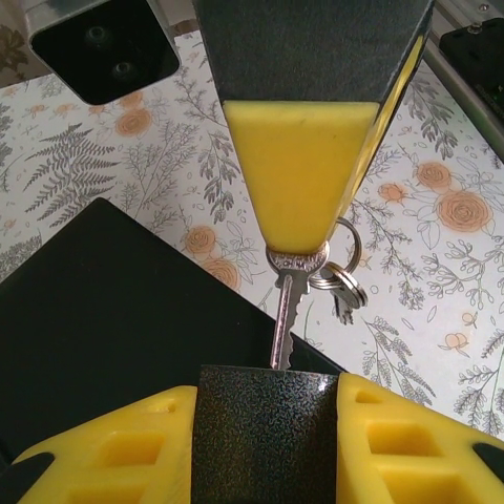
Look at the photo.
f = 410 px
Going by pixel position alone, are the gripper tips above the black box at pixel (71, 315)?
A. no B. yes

A.

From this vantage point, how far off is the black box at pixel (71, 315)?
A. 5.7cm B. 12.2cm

B.

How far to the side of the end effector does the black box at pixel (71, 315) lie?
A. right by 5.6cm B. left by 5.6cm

B.

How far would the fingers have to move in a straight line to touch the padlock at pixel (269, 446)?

1.3cm

